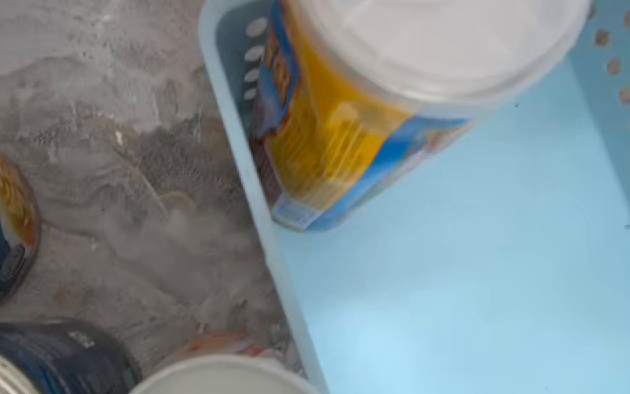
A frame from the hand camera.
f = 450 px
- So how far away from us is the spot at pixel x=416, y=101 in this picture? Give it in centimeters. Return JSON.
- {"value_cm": 9.5}
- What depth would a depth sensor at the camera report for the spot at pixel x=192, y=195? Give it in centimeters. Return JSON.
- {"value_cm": 22.3}
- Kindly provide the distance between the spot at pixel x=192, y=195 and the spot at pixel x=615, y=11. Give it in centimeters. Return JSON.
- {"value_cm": 22.2}
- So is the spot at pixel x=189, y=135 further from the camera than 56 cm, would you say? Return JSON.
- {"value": false}
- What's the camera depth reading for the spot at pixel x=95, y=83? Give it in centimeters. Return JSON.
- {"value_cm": 22.4}
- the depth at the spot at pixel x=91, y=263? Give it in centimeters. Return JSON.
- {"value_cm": 20.6}
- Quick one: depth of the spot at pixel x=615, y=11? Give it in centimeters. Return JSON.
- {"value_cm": 25.2}
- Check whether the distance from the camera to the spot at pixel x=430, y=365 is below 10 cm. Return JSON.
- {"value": false}
